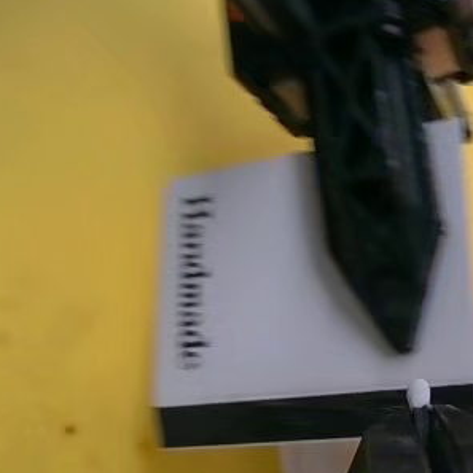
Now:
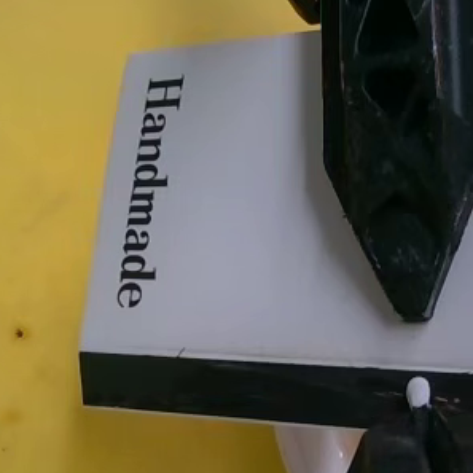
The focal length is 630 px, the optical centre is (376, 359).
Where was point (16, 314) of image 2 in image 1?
[65, 415]
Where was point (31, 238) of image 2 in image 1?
[70, 350]
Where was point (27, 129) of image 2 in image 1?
[59, 262]
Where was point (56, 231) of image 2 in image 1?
[90, 342]
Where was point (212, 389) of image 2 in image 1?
moved
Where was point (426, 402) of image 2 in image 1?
on the gripper
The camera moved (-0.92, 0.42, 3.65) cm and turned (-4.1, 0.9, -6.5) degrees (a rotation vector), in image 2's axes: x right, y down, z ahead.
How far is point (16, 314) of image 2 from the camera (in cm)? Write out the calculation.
Same point in image 1: (65, 415)
Lens distortion: too large to triangulate
Depth by eye ≈ 16.9 cm
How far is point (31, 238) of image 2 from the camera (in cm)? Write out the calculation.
Same point in image 1: (70, 350)
Lens distortion: too large to triangulate
Depth by eye ≈ 17.7 cm
